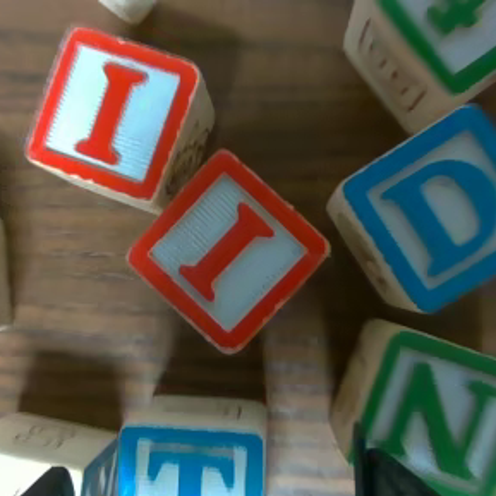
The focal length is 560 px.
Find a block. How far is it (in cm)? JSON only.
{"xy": [441, 217], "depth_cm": 10.6}
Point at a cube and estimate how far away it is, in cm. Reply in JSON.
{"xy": [229, 251], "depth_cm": 11.1}
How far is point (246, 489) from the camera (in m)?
0.112
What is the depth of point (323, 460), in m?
0.140
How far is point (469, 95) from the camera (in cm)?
10.8
